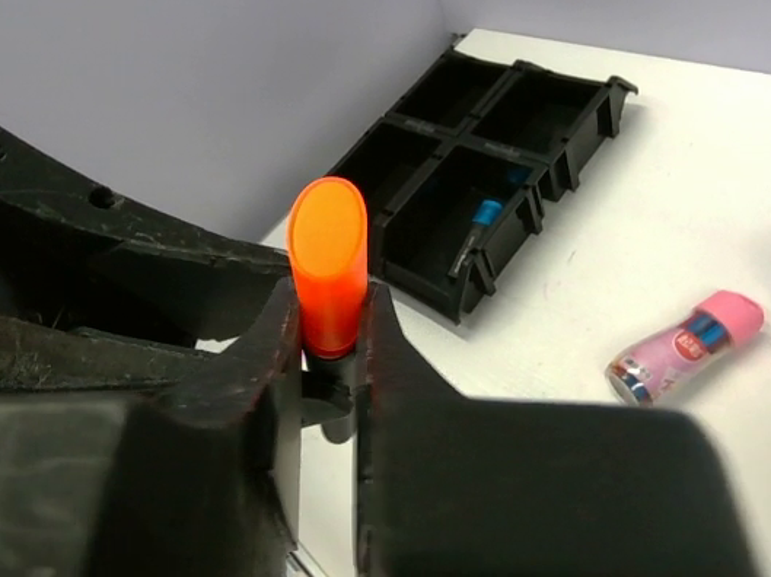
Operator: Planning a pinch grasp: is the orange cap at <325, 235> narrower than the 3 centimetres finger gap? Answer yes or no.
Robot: yes
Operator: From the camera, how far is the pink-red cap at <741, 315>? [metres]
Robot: Looks like 0.45 metres.
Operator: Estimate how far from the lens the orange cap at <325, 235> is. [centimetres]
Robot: Roughly 12 centimetres.
